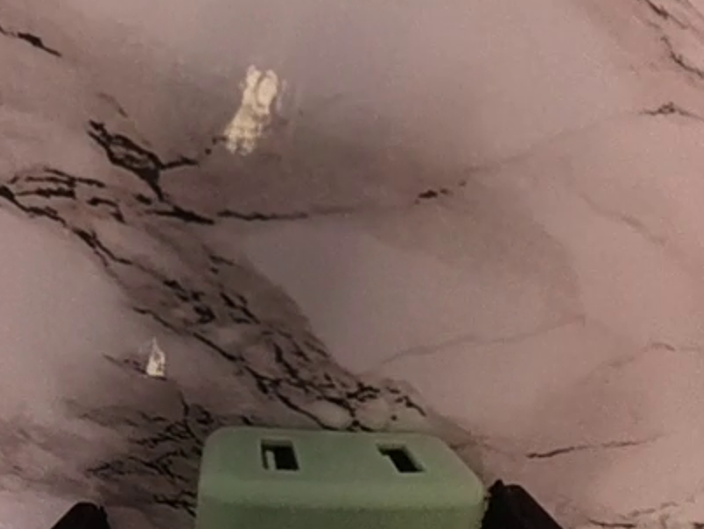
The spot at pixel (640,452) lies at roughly 112mm from the camera.
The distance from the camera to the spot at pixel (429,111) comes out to 97mm.
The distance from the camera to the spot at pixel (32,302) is 88mm.
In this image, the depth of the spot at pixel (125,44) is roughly 87mm.
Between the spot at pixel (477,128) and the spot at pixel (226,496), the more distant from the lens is the spot at pixel (477,128).
